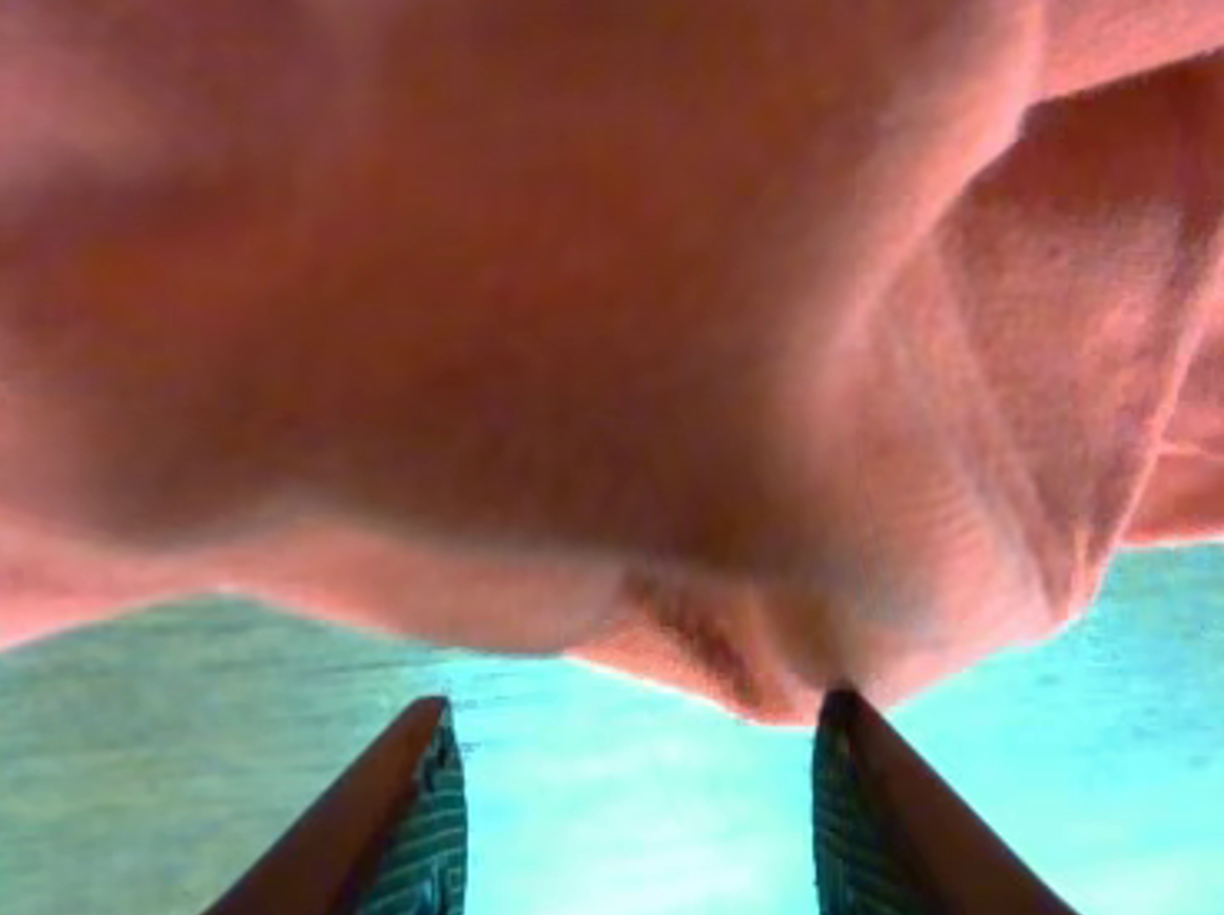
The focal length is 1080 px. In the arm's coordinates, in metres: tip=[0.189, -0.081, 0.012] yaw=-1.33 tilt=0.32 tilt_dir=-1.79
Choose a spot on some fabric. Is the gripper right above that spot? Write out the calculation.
Fabric: pixel (631, 220)
Where the gripper would land: (595, 628)
Gap right in the image ≈ 0.004 m
Gap up in the image ≈ 0.042 m
Image right, in the arm's axes = (cos(yaw), sin(yaw)) = (cos(-1.33), sin(-1.33)) = (0.238, -0.971)
Image up, in the arm's axes = (-sin(yaw), cos(yaw)) = (0.971, 0.238)
Move = gap right × image right + gap up × image up = 0.004 × (0.238, -0.971) + 0.042 × (0.971, 0.238) = (0.042, 0.006) m
Goal = tip + move = (0.189, -0.081) + (0.042, 0.006) = (0.231, -0.075) m
Distance to move = √(0.042² + 0.006²) = 0.042 m
Lined up (within 0.02 m)? 0.042 ≥ 0.02, so no
